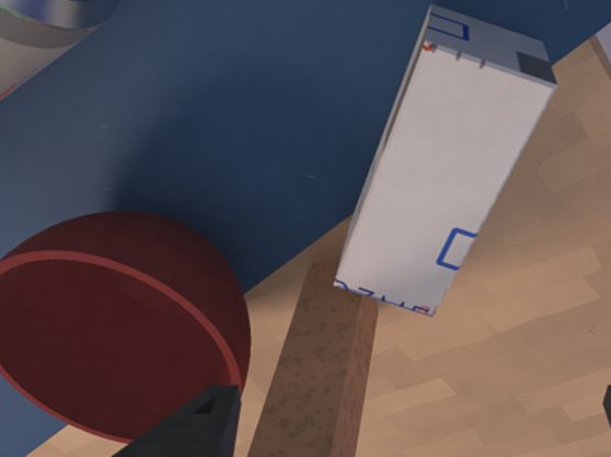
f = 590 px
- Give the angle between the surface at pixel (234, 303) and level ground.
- About 76 deg
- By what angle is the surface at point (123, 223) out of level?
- About 73 deg
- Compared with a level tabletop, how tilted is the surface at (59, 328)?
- About 69 deg
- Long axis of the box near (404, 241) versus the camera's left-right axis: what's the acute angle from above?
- About 76 deg
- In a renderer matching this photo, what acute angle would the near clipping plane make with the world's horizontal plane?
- About 39 deg
